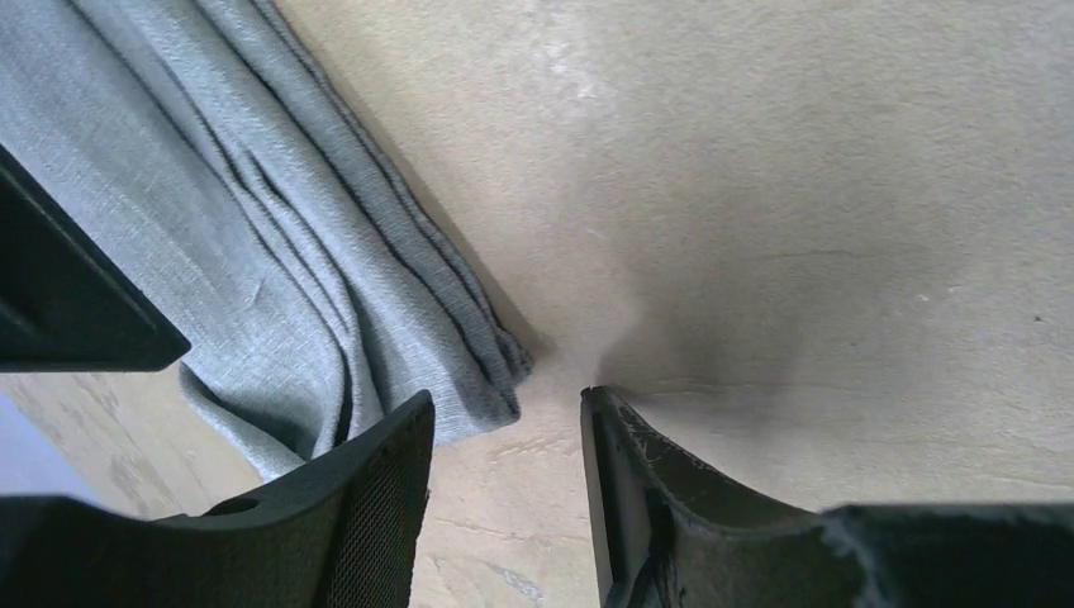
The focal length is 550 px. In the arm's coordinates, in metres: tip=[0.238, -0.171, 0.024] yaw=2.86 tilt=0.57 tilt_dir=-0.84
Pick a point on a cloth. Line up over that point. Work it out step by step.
Cloth: at (180, 127)
Where the gripper would land: (543, 371)
Error right in the picture ≈ -0.132 m
Error up in the picture ≈ 0.057 m
Picture right, in the arm's axes = (cos(yaw), sin(yaw)) = (cos(2.86), sin(2.86)) = (-0.961, 0.278)
Picture up, in the arm's axes = (-sin(yaw), cos(yaw)) = (-0.278, -0.961)
Move = error right × picture right + error up × picture up = -0.132 × (-0.961, 0.278) + 0.057 × (-0.278, -0.961) = (0.111, -0.091) m
Target = tip + move = (0.238, -0.171) + (0.111, -0.091) = (0.349, -0.262) m
Distance to move = √(0.111² + (-0.091)²) = 0.144 m
Lined up already (within 0.02 m)? 0.144 ≥ 0.02, so no
